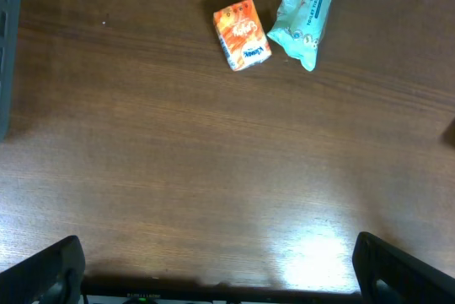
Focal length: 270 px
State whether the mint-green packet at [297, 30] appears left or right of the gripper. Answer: right
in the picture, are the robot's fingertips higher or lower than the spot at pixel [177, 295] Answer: higher
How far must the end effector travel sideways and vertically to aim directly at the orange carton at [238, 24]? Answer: right 0.022 metres and up 0.065 metres
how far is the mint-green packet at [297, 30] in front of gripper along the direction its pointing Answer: 0.299 metres
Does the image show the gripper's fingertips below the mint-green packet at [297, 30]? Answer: yes
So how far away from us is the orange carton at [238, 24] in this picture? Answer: 0.341 metres
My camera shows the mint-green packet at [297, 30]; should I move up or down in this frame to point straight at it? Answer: up
